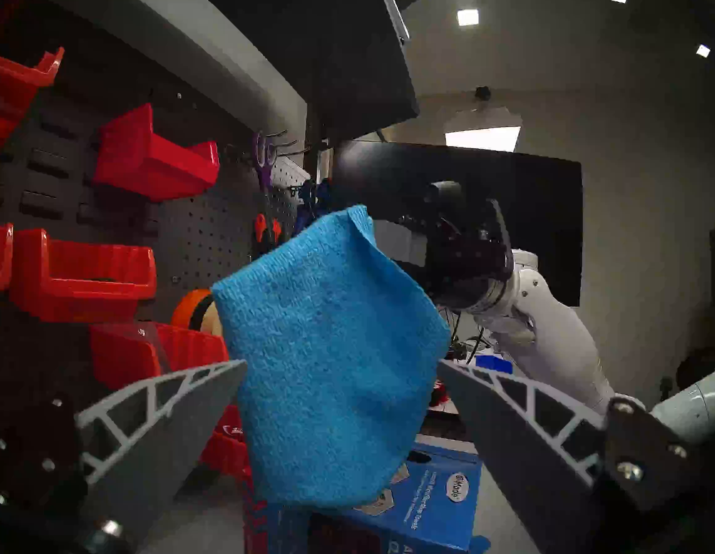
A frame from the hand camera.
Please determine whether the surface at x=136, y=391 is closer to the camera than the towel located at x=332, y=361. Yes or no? yes
